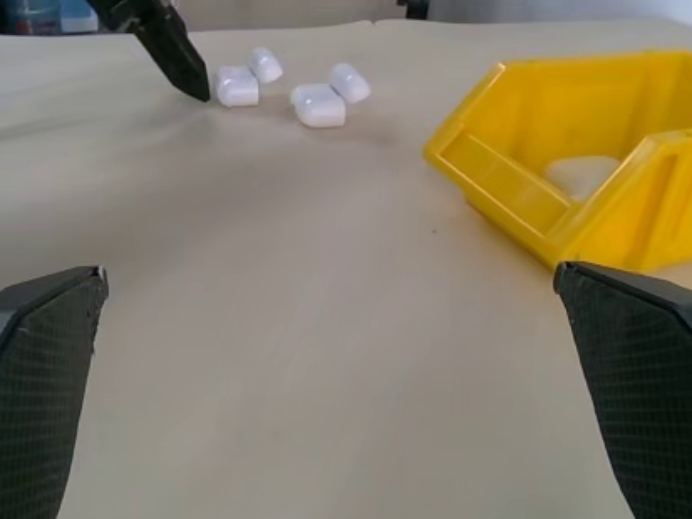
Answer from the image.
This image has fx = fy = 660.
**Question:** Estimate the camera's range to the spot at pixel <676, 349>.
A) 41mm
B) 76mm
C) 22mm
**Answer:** B) 76mm

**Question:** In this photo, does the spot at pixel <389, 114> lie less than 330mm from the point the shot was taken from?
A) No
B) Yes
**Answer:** A) No

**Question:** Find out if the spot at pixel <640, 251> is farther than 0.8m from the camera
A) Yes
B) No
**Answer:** B) No

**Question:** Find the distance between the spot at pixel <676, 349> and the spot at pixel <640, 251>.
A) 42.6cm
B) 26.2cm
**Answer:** B) 26.2cm

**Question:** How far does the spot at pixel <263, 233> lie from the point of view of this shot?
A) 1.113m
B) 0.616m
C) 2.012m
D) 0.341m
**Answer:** D) 0.341m

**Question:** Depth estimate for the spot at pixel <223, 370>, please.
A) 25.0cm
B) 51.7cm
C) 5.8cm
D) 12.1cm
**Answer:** A) 25.0cm

